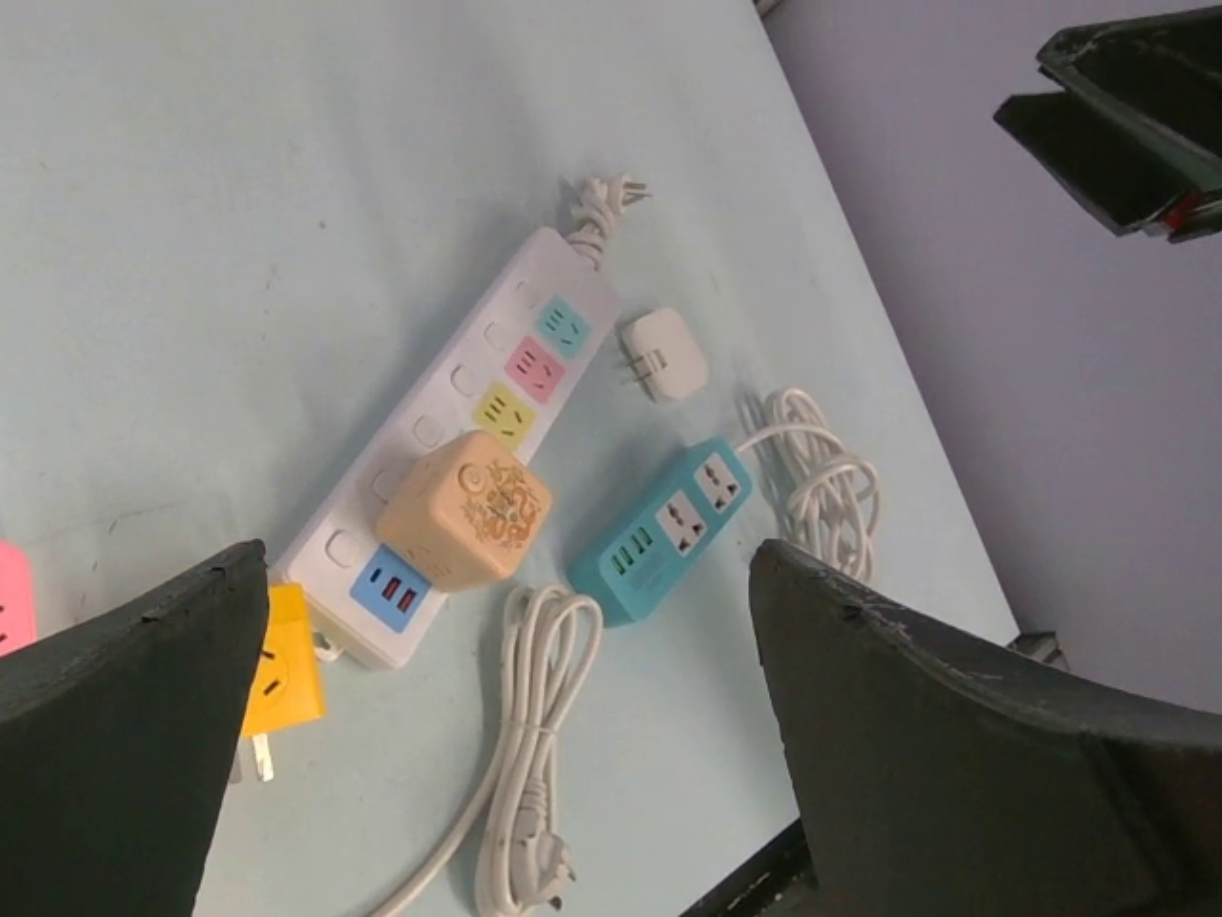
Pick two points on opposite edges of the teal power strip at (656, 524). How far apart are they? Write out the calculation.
Actual span ≈ 5.5 cm
Opposite edges: (635, 503), (693, 561)
Span in the image = √((693 - 635)² + (561 - 503)²) = 82 px
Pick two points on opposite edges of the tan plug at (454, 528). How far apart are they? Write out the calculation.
Actual span ≈ 7.3 cm
Opposite edges: (418, 570), (517, 459)
Span in the image = √((517 - 418)² + (570 - 459)²) = 149 px
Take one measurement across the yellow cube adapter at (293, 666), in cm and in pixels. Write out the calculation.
Actual span ≈ 5.1 cm
Opposite edges: (281, 728), (306, 605)
Span in the image = √((306 - 281)² + (728 - 605)²) = 126 px
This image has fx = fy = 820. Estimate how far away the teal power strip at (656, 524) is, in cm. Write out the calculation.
Depth = focal length × actual span / span in the image = 820 × 5.5 / 82 = 55.0 cm
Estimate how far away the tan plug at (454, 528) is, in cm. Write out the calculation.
Depth = focal length × actual span / span in the image = 820 × 7.3 / 149 = 40.2 cm
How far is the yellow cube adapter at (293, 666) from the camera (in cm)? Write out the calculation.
Depth = focal length × actual span / span in the image = 820 × 5.1 / 126 = 33.2 cm
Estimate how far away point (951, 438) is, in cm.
84.0
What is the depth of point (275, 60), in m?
0.50
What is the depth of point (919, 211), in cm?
81.8
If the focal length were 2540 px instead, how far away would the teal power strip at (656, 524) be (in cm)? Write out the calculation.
Depth = focal length × actual span / span in the image = 2540 × 5.5 / 82 = 170.4 cm
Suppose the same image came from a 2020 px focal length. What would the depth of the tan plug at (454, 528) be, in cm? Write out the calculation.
Depth = focal length × actual span / span in the image = 2020 × 7.3 / 149 = 99.0 cm
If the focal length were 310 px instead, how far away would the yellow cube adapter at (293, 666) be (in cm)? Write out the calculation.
Depth = focal length × actual span / span in the image = 310 × 5.1 / 126 = 12.5 cm
